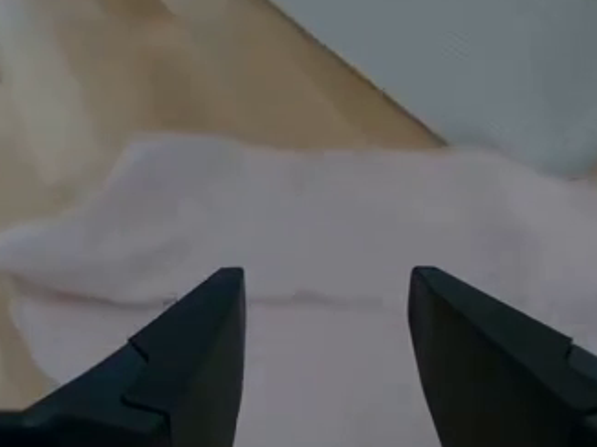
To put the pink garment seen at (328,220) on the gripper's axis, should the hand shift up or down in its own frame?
It's down.
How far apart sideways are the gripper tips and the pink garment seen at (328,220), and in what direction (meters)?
Around 0.019 meters to the right.
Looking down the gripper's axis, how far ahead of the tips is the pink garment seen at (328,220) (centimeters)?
That'd be 17.1 centimeters.
